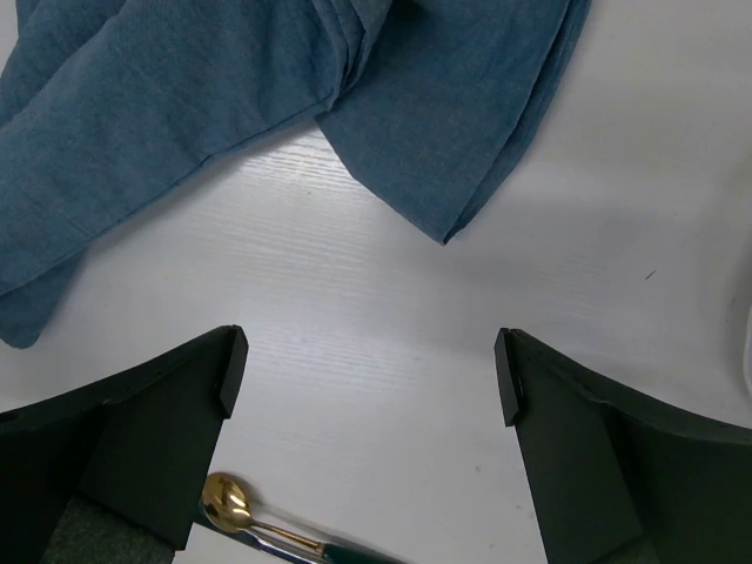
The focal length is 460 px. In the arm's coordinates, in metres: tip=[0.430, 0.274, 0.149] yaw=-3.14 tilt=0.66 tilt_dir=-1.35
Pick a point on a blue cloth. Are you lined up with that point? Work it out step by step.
Blue cloth: pixel (126, 94)
Spot straight below the gripper: (414, 263)
Gap right in the picture ≈ -0.128 m
Gap up in the picture ≈ 0.088 m
Picture right, in the arm's axes = (cos(yaw), sin(yaw)) = (cos(-3.14), sin(-3.14)) = (-1.000, -0.002)
Picture up, in the arm's axes = (-sin(yaw), cos(yaw)) = (0.002, -1.000)
Move = gap right * picture right + gap up * picture up = -0.128 * (-1.000, -0.002) + 0.088 * (0.002, -1.000) = (0.128, -0.088) m
Target = tip + move = (0.430, 0.274) + (0.128, -0.088) = (0.558, 0.186) m
Length of the move = sqrt(0.128^2 + (-0.088)^2) = 0.155 m
Lined up (within 0.02 m)? 0.155 >= 0.02, so no
